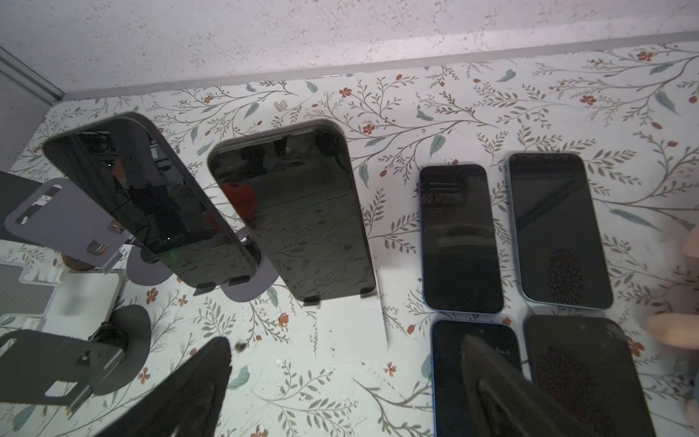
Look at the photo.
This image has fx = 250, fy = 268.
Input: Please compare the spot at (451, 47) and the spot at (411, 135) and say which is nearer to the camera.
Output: the spot at (411, 135)
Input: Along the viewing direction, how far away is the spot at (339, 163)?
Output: 12.5 centimetres
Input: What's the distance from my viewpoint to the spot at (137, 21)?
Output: 38.7 centimetres
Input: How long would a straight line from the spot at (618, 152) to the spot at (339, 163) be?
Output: 32.4 centimetres
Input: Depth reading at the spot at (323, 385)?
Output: 22.8 centimetres
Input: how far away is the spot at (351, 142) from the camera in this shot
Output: 32.7 centimetres
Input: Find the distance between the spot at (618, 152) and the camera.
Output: 26.0 centimetres
